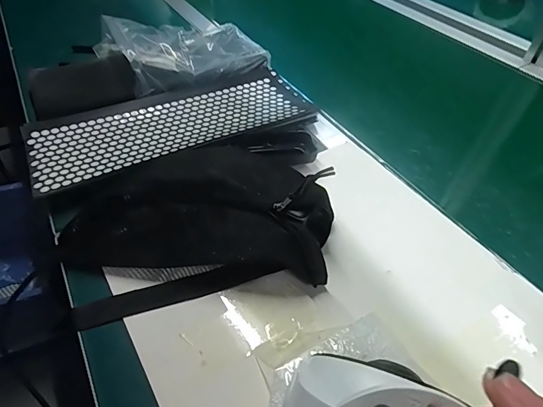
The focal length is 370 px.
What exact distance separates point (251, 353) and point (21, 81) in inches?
20.83

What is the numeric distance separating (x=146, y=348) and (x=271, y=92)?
396mm

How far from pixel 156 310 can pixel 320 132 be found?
349mm

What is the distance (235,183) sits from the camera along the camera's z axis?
0.385 m

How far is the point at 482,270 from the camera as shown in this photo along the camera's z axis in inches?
15.07

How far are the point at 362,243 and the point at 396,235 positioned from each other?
4.0 centimetres

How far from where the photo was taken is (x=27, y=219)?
1.101m

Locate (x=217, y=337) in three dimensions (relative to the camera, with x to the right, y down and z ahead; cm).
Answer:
(-4.7, 11.7, 32.7)

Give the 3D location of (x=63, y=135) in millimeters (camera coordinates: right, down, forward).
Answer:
(-268, -87, 468)

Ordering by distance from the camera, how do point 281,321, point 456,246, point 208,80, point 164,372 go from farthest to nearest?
point 208,80
point 456,246
point 281,321
point 164,372

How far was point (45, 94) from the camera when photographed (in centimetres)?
57.8

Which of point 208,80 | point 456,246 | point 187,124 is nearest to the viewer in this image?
point 456,246

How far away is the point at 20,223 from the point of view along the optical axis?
1.104 metres

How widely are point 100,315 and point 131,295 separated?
0.032 metres

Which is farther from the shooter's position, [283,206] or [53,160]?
[53,160]

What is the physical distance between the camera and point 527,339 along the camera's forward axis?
340 millimetres

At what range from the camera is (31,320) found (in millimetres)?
880

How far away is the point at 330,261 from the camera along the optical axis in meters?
0.385

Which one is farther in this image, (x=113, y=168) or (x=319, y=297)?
(x=113, y=168)

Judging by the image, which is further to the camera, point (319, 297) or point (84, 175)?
point (84, 175)

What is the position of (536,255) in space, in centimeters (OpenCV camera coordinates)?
(28.1, 5.5, 41.0)

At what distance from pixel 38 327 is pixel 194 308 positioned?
759 mm

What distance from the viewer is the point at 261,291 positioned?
0.362 metres
